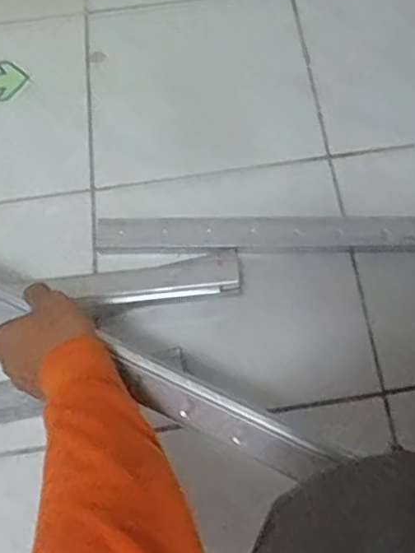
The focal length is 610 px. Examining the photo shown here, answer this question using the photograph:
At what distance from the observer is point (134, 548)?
35.5cm

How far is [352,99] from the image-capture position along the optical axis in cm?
77.5

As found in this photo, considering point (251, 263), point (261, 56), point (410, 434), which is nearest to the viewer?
point (410, 434)

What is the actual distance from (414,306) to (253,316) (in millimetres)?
181

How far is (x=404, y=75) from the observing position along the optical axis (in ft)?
2.506

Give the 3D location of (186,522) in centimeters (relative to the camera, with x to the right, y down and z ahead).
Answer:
(-1.1, 14.7, 38.1)

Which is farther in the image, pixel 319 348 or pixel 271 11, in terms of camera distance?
pixel 271 11

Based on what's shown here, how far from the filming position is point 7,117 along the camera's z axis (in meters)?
0.832

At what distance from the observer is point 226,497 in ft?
2.008

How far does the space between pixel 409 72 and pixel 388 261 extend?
270 millimetres

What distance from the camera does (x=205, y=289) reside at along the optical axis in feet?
2.157

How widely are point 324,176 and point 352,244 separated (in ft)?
0.323

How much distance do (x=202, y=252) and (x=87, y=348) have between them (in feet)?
0.786

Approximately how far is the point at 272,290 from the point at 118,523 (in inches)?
14.45

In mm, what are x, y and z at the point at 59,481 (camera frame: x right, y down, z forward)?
(-90, 127, 402)

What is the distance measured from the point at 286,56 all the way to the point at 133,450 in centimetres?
59.7

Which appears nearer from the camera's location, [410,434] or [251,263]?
[410,434]

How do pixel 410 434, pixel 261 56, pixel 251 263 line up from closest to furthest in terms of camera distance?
pixel 410 434 < pixel 251 263 < pixel 261 56

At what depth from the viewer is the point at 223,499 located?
612mm

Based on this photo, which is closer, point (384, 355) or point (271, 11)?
point (384, 355)

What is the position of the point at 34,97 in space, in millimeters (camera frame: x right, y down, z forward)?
(-231, -244, 840)

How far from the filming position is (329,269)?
0.686 meters

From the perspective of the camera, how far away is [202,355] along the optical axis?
675mm
